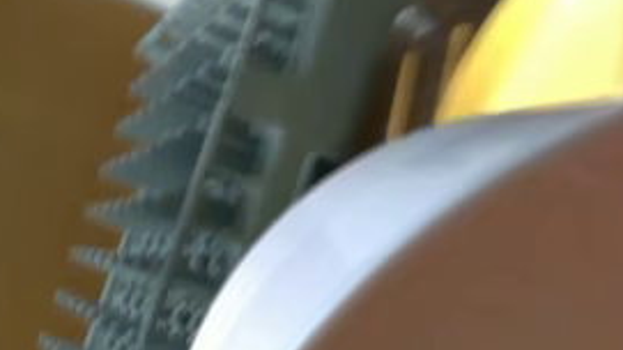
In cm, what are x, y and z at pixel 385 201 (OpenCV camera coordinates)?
(0.8, 0.3, 8.6)

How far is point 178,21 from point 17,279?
46.2 cm

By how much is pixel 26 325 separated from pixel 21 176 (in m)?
0.215

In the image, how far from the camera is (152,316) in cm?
43.8

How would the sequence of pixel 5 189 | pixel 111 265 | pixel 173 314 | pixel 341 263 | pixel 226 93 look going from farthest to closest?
pixel 5 189 > pixel 111 265 > pixel 226 93 > pixel 173 314 > pixel 341 263

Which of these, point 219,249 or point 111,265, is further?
point 111,265

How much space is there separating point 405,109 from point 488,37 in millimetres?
92

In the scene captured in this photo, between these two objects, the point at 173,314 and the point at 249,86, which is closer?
the point at 173,314

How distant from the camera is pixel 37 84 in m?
1.038

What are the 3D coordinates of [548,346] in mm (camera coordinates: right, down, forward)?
(37, 28, 128)

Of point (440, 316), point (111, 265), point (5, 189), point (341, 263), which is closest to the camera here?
point (341, 263)

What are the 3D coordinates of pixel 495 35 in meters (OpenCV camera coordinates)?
(0.082, -0.064, 0.375)

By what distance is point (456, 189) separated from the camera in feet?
0.239

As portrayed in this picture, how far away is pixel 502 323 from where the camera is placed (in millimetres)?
126

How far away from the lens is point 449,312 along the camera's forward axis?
4.81 inches

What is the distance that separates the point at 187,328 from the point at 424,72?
20.5 cm

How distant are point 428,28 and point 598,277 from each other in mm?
362

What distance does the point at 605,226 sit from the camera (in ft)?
0.396

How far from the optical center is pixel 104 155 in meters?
1.074

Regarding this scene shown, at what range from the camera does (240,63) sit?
18.80 inches

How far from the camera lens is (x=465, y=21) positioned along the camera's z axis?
43.7 cm

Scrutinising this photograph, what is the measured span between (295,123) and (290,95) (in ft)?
0.058
